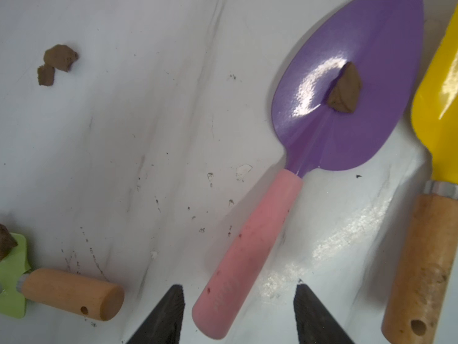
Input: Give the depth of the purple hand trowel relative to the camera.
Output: About 11.6 cm.
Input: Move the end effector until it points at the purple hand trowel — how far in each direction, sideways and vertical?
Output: 7.5 cm to the right and 10.4 cm up.
